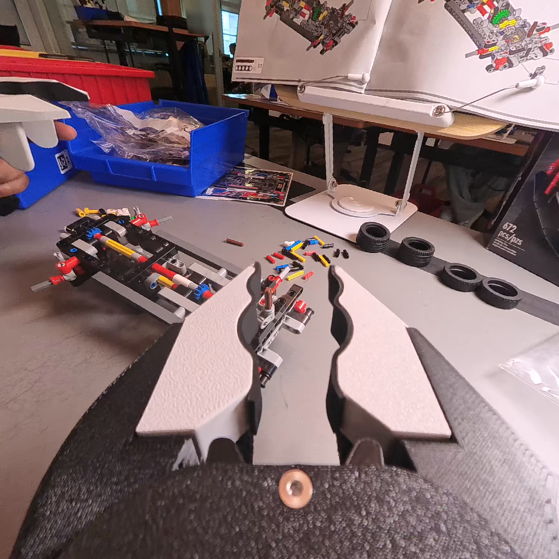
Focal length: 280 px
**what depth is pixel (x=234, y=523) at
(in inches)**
1.7

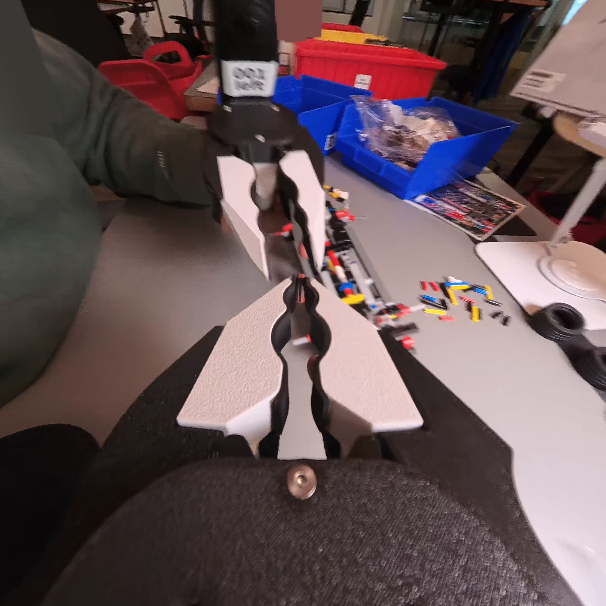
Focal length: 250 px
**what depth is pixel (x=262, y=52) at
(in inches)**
7.0

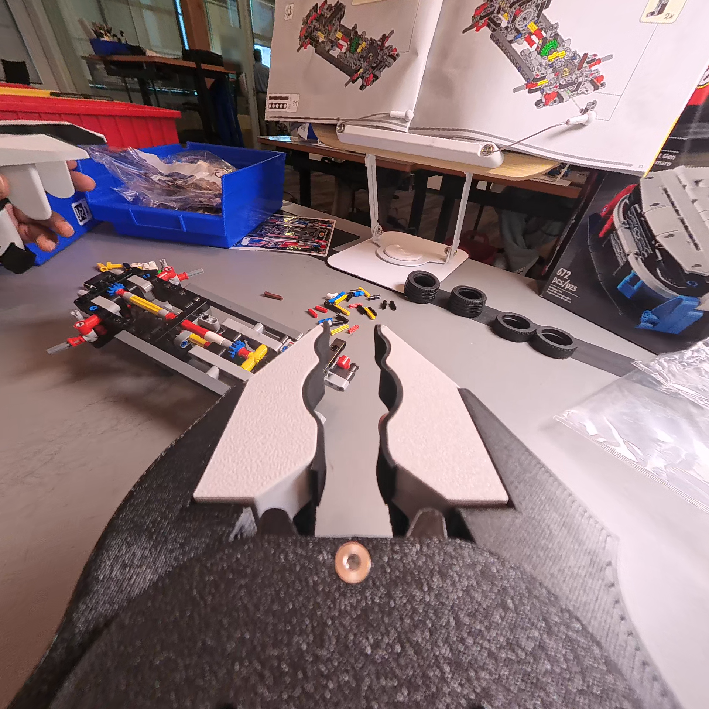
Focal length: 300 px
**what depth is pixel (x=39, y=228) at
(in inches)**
11.2

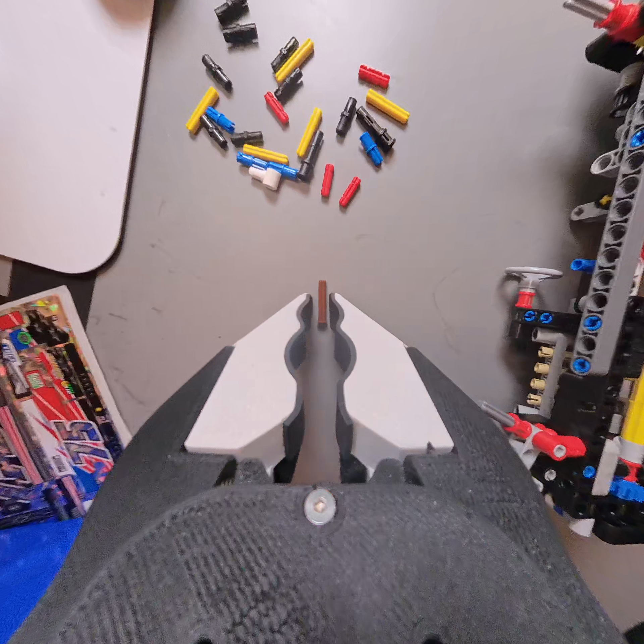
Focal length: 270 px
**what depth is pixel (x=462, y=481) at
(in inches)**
2.3

